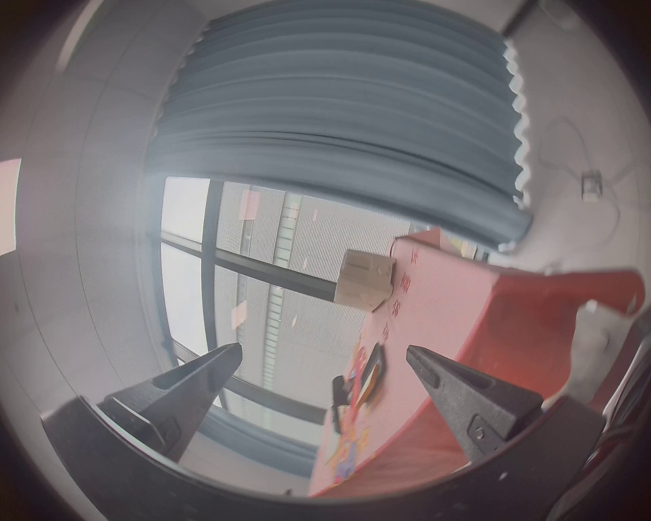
Question: Am I right that the spot at (344, 120) is closer to the camera than the toaster at (365, 278), or not?
Answer: no

Question: How far away from the viewer does the spot at (451, 312) sit? Roughly is fine. Spell it out.
Answer: nineteen centimetres

Question: Which is the more distant of the spot at (216, 339) and the spot at (336, 245)?
Answer: the spot at (216, 339)

Question: At what distance from the camera does the spot at (247, 253) appear? Roughly is fine. Spell it out.
Answer: one hundred twenty-four centimetres

Question: Tell me the distance from the camera to the spot at (251, 304). Roughly is fine. Spell it out.
Answer: one hundred thirty-four centimetres

Question: Please tell me the depth of the spot at (186, 141) as seen from the camera. Roughly is fine. Spell it out.
Answer: eighty-five centimetres

